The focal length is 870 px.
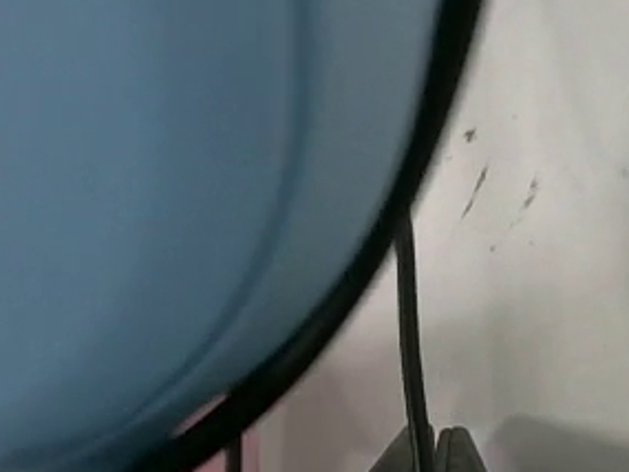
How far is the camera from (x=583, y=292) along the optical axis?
138 mm

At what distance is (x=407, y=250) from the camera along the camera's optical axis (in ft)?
0.584

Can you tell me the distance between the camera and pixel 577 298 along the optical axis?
0.139 m

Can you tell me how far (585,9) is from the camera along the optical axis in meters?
0.149

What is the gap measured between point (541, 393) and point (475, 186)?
4.4 cm

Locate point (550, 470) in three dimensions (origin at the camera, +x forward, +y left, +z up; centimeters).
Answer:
(13.7, -3.9, -3.9)

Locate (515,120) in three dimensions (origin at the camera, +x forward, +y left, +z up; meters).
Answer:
(0.159, -0.037, 0.021)

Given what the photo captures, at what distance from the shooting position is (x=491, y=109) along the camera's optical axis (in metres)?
0.165

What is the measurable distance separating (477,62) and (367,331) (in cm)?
6.0

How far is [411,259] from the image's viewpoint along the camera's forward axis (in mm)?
177

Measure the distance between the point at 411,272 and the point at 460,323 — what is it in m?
0.017

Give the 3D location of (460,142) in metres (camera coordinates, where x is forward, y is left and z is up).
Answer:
(0.171, -0.029, 0.018)

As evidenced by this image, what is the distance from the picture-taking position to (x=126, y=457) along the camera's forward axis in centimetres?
8.2

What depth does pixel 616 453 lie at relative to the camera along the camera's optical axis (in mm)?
127

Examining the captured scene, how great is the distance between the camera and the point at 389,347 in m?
0.179
